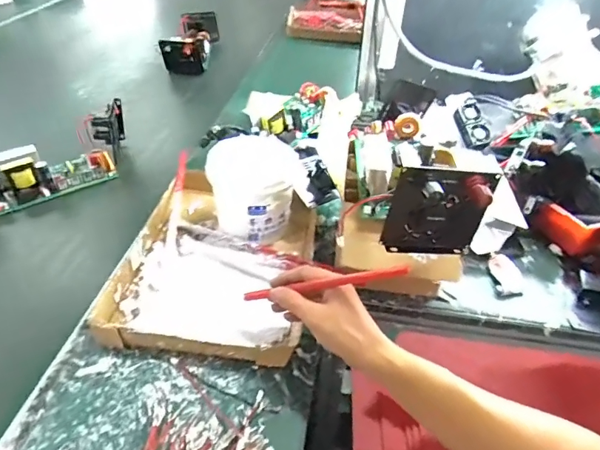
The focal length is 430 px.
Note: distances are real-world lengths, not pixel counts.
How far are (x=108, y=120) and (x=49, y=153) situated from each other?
1.04 m

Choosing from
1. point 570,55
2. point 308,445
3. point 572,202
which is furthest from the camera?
point 308,445

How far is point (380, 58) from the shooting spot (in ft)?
3.03

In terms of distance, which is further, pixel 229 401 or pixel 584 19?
pixel 584 19

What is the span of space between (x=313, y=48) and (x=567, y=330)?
101.2cm

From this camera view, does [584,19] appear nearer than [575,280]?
No

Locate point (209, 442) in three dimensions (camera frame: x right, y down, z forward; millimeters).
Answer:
(-88, 211, 424)

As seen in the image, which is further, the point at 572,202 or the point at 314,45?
the point at 314,45

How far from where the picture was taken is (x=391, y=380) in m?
0.40

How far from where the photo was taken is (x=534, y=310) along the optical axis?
0.57 meters

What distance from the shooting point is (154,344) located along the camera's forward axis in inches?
19.54

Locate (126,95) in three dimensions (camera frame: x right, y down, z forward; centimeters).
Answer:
(-44.9, -33.4, 114.3)

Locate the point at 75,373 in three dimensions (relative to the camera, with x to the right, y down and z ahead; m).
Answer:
(-0.243, 0.160, 0.479)

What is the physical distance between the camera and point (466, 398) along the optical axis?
0.37 metres

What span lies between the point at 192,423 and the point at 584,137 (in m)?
0.70

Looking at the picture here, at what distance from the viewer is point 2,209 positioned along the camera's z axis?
693 millimetres

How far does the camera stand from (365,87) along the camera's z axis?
3.202 ft

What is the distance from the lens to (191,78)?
115.2cm

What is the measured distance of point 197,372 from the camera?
0.49 metres

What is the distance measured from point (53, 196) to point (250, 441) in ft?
1.74

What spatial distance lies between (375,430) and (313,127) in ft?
1.96

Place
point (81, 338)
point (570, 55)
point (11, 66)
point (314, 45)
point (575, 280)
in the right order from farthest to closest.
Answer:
point (11, 66)
point (314, 45)
point (570, 55)
point (575, 280)
point (81, 338)

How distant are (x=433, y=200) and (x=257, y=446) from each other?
0.29 metres
